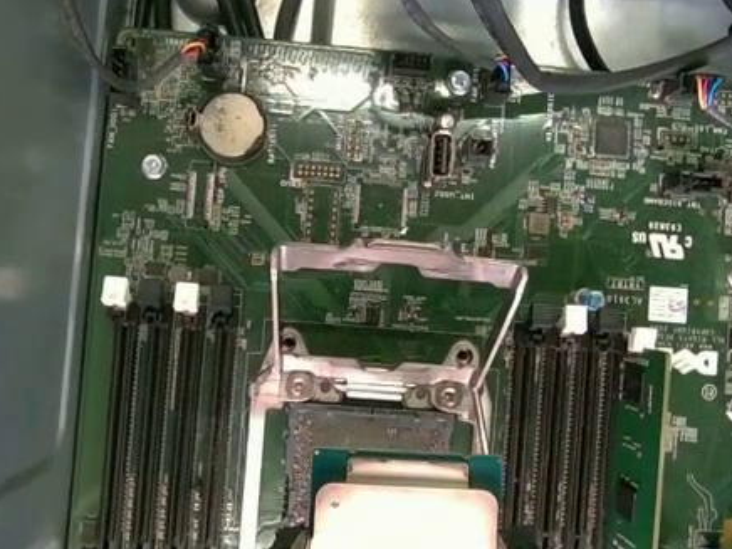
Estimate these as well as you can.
Input: how far away is the spot at [590, 39] from the camera in this shot
Answer in cm.
Output: 22.0
Input: Next, the distance between the spot at [162, 470] and the open socket at [365, 430]. Answer in cm.
Output: 6.4
Input: What's the distance from my viewpoint to the spot at [345, 439] (cm)?
Output: 20.6
